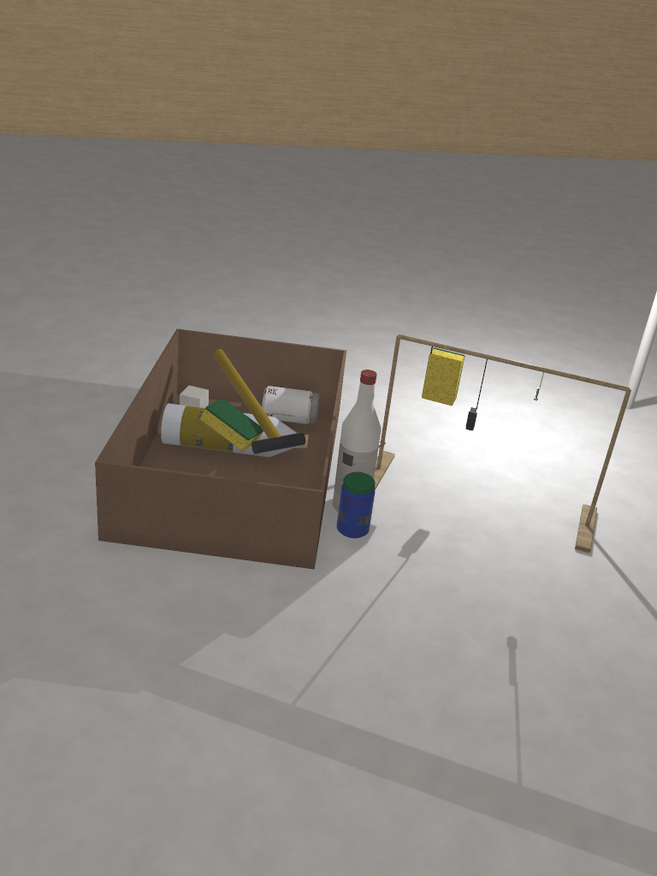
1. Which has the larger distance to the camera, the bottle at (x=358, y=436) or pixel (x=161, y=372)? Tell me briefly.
The more distant is pixel (x=161, y=372).
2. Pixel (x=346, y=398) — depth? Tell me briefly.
It's roughly 7 feet from the lens.
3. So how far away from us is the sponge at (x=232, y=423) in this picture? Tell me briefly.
6 feet, roughly.
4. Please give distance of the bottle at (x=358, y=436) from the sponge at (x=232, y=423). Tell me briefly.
roughly 1 foot
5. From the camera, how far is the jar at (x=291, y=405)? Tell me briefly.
I'd say 7 feet.
